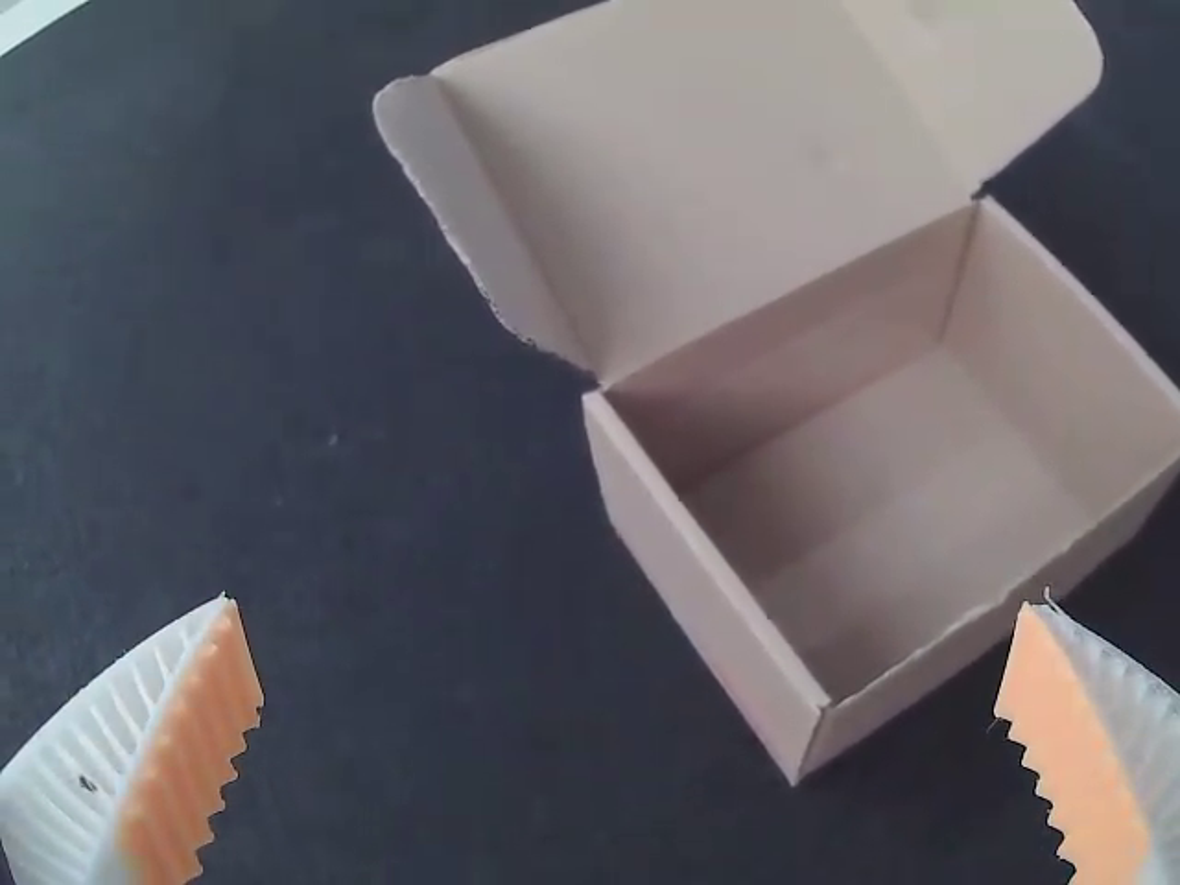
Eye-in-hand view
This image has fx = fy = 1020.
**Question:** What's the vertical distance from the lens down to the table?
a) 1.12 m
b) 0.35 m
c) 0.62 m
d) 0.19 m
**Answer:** b) 0.35 m

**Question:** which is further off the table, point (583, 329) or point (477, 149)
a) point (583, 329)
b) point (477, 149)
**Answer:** b) point (477, 149)

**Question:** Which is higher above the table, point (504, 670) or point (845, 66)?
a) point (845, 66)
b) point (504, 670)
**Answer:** a) point (845, 66)

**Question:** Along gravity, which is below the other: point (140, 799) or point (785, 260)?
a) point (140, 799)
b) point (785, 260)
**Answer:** b) point (785, 260)

